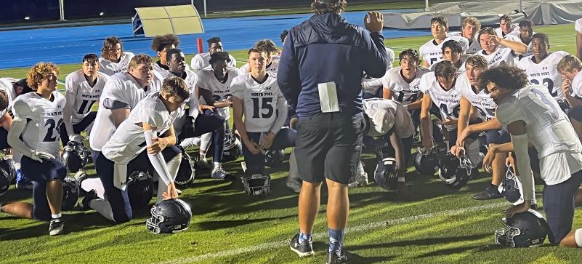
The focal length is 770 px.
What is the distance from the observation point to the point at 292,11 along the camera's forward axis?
1564 inches

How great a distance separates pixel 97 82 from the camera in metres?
8.79

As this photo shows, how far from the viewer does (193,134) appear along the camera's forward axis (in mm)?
8339

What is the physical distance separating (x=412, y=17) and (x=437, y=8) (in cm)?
362

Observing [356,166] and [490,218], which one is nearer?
[356,166]

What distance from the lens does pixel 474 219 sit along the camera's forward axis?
6.38 metres

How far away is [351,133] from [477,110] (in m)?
2.97

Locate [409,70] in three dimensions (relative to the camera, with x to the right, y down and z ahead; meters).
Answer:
(1.29, -0.67, 8.40)

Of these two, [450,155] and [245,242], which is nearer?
[245,242]

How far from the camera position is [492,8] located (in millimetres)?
29227

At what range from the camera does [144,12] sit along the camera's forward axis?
28.6 metres

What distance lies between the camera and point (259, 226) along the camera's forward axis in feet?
21.1

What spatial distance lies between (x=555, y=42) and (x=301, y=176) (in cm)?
1741

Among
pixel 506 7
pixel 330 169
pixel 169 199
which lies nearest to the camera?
pixel 330 169

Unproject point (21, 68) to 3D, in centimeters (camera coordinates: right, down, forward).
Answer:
(-722, -169, 2072)

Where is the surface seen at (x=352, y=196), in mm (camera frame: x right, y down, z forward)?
(577, 604, 7324)

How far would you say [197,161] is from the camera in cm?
869

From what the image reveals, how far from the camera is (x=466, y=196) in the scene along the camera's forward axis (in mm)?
7139

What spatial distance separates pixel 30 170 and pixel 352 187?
3.02 metres

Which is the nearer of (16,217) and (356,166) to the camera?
(356,166)

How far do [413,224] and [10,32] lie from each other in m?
30.3

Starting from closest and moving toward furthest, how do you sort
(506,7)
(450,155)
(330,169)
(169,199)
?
(330,169) → (169,199) → (450,155) → (506,7)

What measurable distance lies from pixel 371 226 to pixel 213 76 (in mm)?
3505
